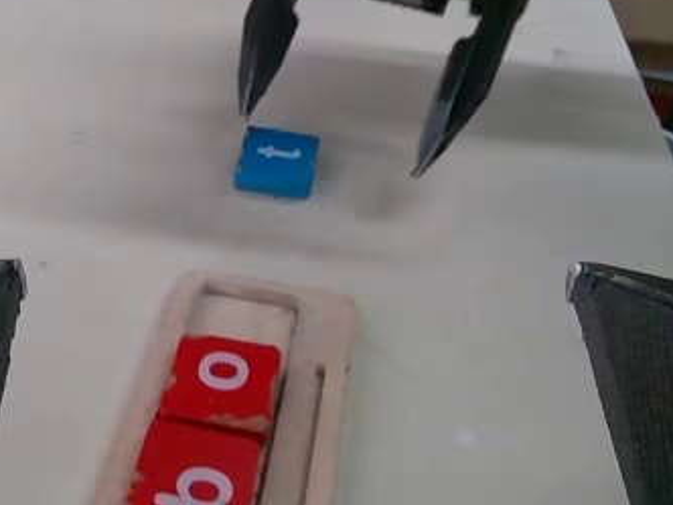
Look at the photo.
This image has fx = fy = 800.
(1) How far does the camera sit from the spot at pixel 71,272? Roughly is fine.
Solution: 250mm.
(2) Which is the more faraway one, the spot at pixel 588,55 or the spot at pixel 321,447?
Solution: The spot at pixel 588,55.
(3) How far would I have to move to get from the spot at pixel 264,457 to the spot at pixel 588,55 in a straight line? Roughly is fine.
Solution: 309mm.
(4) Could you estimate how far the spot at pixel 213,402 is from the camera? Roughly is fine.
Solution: 214mm.
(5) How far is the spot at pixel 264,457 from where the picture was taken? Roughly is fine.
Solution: 209mm.
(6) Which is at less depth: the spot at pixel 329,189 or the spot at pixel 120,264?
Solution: The spot at pixel 120,264.
